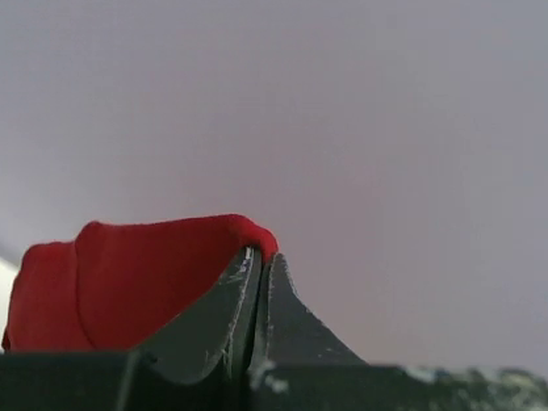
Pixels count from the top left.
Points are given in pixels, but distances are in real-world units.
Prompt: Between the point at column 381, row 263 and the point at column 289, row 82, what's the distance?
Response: 30.8 centimetres

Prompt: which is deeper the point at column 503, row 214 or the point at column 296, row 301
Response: the point at column 503, row 214

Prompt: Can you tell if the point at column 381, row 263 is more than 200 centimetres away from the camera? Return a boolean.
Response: false

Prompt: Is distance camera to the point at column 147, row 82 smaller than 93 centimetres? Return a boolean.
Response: true

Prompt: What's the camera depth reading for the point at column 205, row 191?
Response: 65.3 centimetres

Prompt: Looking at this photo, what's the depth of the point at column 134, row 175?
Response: 63.6 centimetres

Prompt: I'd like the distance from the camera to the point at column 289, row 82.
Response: 56.5 centimetres

